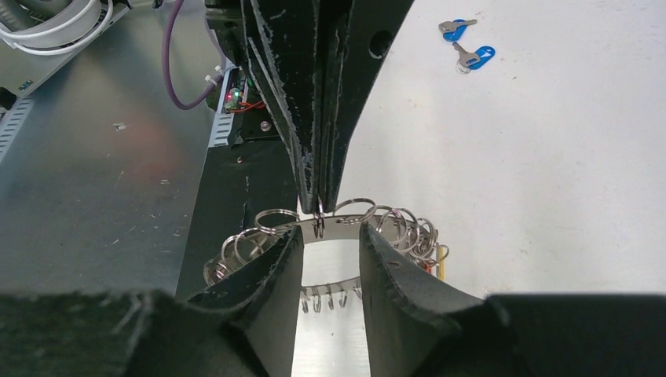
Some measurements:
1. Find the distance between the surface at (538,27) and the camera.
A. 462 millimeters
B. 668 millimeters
A.
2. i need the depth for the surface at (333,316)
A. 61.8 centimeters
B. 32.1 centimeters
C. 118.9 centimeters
B.
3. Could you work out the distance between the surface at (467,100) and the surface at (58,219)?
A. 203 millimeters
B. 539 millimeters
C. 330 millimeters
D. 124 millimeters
B.
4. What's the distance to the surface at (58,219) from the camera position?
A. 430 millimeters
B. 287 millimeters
A.
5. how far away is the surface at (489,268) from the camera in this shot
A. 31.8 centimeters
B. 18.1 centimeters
A.
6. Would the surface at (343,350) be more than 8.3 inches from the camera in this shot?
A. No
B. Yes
B.
